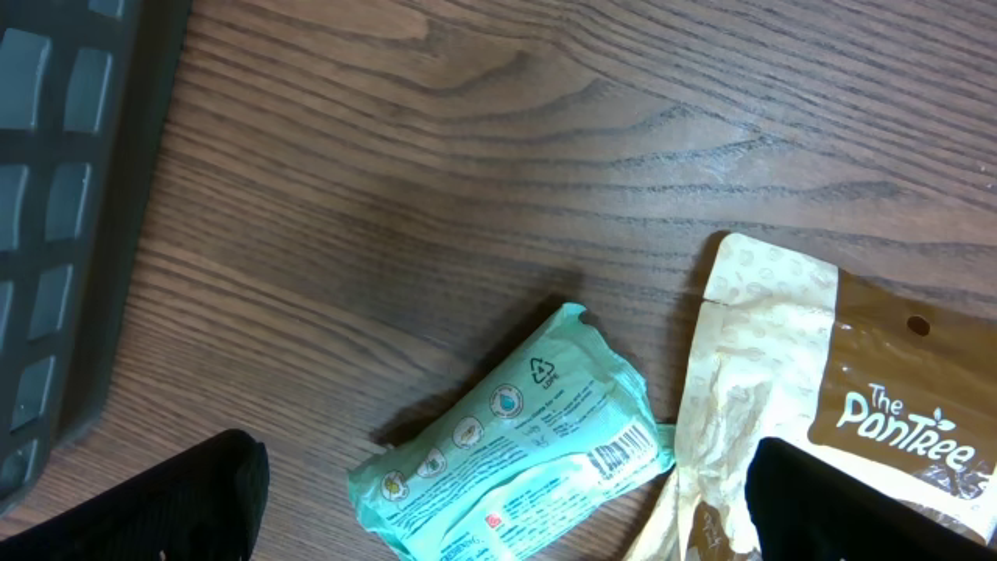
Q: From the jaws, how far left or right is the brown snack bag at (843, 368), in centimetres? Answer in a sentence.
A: For the fingers to line up with the brown snack bag at (843, 368), the hand should shift 11.9cm to the right.
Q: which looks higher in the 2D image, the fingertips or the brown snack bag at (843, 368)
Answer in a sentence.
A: The brown snack bag at (843, 368) is higher in the 2D image.
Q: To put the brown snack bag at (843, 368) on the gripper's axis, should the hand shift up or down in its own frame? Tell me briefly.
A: It's down in the gripper's frame.
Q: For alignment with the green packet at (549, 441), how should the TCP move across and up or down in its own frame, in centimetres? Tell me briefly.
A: It's 1.9cm to the right and 6.9cm down.
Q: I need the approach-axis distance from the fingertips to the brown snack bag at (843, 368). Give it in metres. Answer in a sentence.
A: The brown snack bag at (843, 368) lies ahead of the gripper tips, along the gripper axis, by 0.072m.
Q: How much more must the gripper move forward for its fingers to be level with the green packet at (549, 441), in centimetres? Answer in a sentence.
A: The fingertips would draw level with the green packet at (549, 441) after a forward move of 7.7cm.
